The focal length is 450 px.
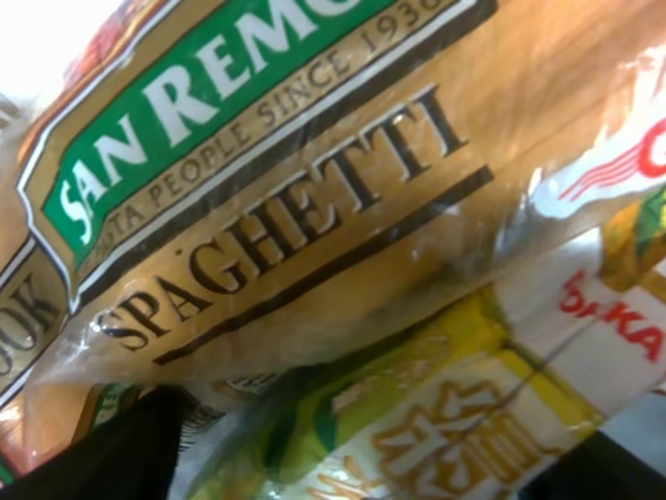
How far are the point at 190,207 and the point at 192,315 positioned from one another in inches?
0.61

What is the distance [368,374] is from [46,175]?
0.057 meters

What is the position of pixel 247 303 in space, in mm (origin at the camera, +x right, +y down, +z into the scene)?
(-12, 7, 62)

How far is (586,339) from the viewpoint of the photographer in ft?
0.201

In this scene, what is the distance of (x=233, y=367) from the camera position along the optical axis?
68mm

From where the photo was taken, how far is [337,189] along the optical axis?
54mm

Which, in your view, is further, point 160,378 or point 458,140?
point 160,378

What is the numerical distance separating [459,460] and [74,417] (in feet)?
0.214

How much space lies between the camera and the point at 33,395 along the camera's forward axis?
0.266 feet

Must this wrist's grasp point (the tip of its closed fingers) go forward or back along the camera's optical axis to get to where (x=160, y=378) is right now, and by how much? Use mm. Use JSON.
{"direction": "back", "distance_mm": 24}

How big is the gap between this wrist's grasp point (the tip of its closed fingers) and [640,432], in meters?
0.089

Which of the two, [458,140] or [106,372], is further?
[106,372]

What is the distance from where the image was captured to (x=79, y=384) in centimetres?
7.5

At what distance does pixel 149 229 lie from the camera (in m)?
0.062

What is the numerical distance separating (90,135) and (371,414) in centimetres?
5.6

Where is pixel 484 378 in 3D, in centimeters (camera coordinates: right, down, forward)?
(2.1, 1.8, 6.3)

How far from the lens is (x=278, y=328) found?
63mm

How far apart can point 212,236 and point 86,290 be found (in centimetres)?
2.4

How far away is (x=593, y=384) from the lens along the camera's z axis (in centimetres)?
6.0

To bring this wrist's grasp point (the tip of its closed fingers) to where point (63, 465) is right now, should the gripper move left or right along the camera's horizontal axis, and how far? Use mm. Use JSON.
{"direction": "left", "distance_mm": 37}

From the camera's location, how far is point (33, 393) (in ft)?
0.266

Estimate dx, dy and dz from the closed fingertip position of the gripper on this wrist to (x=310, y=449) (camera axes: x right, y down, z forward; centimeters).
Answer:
(-0.4, -0.3, -2.6)

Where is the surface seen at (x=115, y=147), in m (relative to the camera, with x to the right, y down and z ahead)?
(-0.029, -0.014, 0.061)

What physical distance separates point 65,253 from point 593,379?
80 mm
